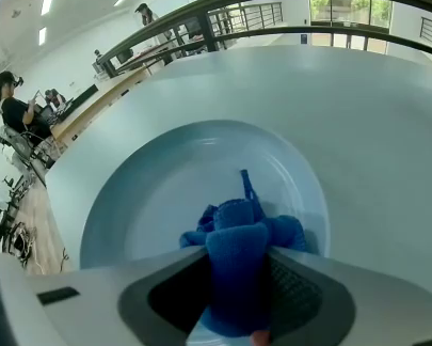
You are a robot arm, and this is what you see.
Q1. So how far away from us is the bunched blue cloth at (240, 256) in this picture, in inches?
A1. Roughly 3.4 inches.

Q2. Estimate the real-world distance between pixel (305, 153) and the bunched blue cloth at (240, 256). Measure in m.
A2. Somewhere around 0.147 meters.

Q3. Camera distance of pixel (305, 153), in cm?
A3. 17.3 centimeters, roughly.

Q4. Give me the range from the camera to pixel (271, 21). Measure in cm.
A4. The depth is 414.2 centimeters.

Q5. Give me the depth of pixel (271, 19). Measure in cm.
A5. The depth is 411.7 centimeters.

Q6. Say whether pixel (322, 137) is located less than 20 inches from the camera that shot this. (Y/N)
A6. Y.

